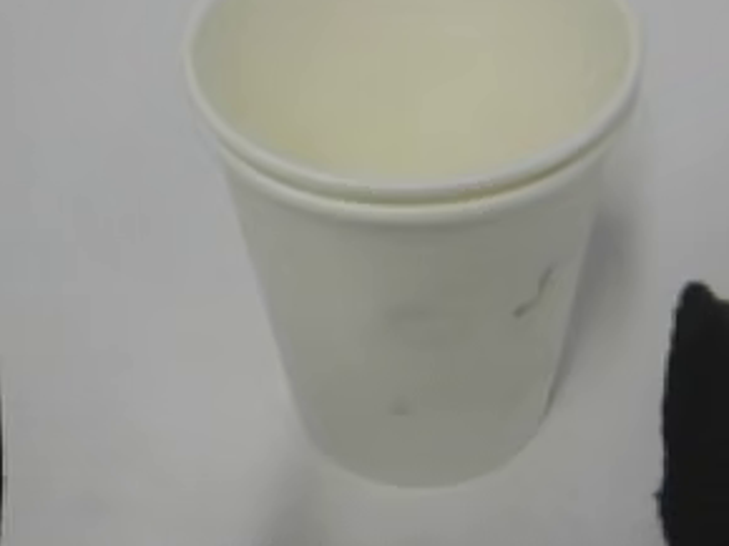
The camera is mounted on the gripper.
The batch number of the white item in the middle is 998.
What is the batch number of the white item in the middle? 998
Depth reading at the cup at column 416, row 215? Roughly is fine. ~179 mm
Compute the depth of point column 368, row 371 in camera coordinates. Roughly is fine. ~214 mm
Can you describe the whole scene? Two white paper cups, one nested inside the other, stand on a plain pale surface. The outer one has a small dark squiggly mark on its side. Part of a black shape shows at the right edge, with a sliver of something dark at the left edge.
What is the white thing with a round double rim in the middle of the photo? It is a pair of paper cups stacked one inside the other.
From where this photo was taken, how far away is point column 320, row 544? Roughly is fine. ~236 mm
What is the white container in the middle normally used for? It is normally used for holding a drink.
